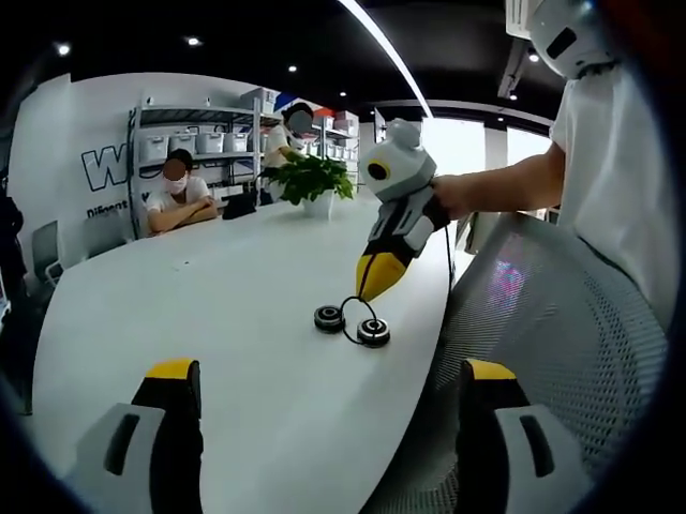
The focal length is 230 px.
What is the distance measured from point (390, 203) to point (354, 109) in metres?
5.856

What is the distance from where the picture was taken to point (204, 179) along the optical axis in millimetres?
2480

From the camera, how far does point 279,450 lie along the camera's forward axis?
0.137 meters

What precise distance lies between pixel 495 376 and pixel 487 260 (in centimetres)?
31.6

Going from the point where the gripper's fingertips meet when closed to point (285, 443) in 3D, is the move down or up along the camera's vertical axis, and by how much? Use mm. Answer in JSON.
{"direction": "down", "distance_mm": 99}

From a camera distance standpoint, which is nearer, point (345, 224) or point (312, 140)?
point (345, 224)

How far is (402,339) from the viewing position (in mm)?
279

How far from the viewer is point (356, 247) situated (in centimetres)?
61.9

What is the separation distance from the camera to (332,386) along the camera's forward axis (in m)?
0.211

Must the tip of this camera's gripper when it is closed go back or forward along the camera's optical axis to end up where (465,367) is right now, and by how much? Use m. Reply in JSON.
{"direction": "back", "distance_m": 0.021}

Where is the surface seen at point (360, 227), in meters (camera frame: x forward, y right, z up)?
(0.846, 0.083, 0.126)

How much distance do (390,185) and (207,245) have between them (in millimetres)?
622

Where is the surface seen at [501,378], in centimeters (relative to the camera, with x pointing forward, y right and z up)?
(7.3, 7.4, -5.3)

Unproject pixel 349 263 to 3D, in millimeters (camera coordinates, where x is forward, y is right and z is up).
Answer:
(512, 26, -7)

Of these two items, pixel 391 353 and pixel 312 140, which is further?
pixel 312 140

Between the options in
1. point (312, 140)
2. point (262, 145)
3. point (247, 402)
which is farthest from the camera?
point (312, 140)

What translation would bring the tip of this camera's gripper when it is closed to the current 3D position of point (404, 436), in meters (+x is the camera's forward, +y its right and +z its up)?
(0.040, 0.057, -0.102)

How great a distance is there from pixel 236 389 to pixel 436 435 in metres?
0.207

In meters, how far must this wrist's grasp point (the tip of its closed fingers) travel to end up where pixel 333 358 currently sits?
0.146

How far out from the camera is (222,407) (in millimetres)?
169

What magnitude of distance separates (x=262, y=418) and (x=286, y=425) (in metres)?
0.025

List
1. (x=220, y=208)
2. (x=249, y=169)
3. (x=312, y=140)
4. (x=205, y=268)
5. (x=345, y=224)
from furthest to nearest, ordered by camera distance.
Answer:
(x=312, y=140) → (x=249, y=169) → (x=220, y=208) → (x=345, y=224) → (x=205, y=268)

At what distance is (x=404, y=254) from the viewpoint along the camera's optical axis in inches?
8.17

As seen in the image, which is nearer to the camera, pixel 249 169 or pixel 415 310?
pixel 415 310

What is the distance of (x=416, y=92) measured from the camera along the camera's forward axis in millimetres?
3149

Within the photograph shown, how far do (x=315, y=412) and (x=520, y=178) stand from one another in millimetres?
393

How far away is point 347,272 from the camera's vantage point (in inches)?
18.66
